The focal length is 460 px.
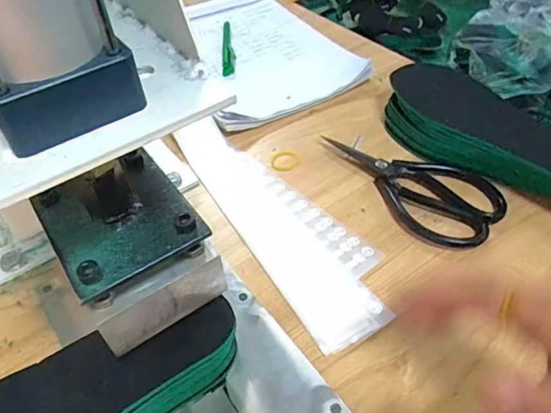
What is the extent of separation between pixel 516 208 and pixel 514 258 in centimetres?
5.8

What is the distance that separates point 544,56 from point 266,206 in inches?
63.50

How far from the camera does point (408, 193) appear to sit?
17.44 inches

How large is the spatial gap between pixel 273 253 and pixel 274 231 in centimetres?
2.6

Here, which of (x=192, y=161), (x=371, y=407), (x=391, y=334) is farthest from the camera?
(x=192, y=161)

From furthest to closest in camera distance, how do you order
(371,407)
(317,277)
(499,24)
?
(499,24)
(317,277)
(371,407)

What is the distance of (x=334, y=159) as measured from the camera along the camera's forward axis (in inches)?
19.34

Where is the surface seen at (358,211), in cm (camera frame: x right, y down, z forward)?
(7.9, 0.5, 44.1)

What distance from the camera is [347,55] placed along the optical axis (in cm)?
60.5

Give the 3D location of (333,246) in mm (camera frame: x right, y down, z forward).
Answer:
(51, 36, 411)

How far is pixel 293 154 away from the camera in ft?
1.643

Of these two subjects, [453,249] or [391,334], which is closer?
[391,334]

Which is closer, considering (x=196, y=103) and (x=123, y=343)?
(x=196, y=103)

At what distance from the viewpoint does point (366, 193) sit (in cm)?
45.4

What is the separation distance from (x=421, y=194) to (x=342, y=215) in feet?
0.255

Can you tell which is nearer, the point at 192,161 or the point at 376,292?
the point at 376,292

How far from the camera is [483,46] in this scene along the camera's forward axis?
1690mm

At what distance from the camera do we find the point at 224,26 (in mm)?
692

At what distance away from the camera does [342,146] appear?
19.69 inches

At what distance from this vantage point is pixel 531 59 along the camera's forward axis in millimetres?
1638

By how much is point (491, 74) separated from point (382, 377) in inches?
66.30

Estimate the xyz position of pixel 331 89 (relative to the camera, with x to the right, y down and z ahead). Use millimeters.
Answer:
(69, -144, 566)

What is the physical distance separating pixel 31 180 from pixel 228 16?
59.6 cm
